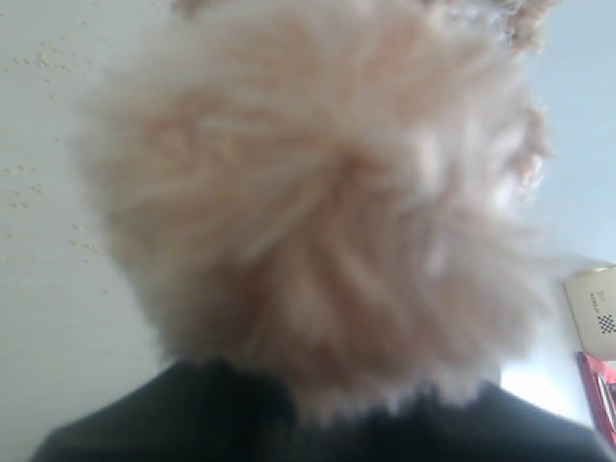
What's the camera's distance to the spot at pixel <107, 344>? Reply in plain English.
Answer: Its depth is about 231 millimeters.
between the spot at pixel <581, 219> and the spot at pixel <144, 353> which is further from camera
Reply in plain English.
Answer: The spot at pixel <581, 219>, I'd say.
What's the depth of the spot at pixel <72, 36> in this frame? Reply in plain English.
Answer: 264 millimeters.
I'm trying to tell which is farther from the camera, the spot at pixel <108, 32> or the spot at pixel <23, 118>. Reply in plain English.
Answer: The spot at pixel <108, 32> is farther.
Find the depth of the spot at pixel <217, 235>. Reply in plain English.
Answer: Close to 81 millimeters.
